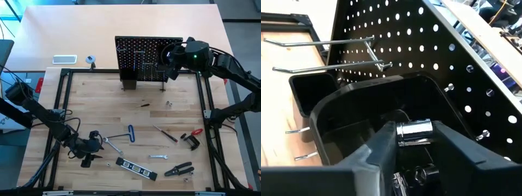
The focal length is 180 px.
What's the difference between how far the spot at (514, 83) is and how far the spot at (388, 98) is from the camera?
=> around 65.7 inches
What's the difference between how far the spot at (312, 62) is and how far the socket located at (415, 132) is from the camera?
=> around 20.0 inches
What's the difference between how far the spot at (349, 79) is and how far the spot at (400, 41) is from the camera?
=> around 5.5 inches
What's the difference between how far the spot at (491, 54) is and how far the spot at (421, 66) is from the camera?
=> around 57.9 inches
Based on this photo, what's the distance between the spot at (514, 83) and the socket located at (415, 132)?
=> around 85.9 inches
